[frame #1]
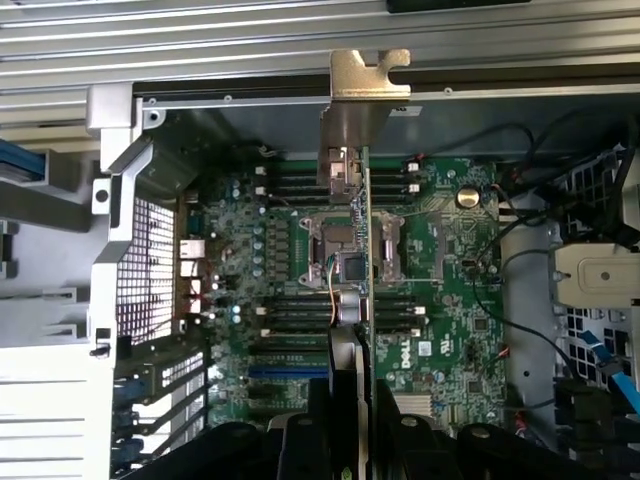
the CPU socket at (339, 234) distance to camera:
38.5 centimeters
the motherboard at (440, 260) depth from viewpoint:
37.7 centimeters
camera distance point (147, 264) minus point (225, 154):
-6.7 centimeters
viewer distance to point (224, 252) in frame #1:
39.0 centimeters
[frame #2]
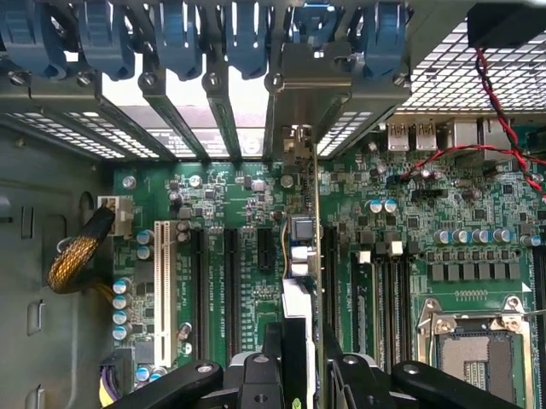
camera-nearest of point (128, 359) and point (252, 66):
point (252, 66)
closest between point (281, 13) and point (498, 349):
point (281, 13)
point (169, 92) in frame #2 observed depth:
11.1 centimeters
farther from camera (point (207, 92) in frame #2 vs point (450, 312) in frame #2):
point (450, 312) in frame #2
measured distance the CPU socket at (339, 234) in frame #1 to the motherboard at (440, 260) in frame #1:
10.0 centimeters
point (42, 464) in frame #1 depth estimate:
41.0 centimeters
